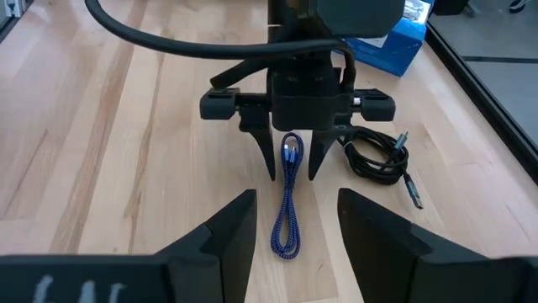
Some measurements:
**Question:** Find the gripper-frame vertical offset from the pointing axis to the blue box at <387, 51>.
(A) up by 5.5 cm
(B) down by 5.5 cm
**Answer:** A

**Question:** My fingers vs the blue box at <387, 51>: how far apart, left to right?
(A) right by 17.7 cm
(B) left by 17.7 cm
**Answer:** A

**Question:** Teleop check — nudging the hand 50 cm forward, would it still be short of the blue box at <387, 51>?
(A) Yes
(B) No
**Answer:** B

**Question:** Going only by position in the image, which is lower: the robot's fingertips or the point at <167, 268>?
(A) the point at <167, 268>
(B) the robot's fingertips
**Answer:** A

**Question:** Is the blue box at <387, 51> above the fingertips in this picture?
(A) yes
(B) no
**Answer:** A

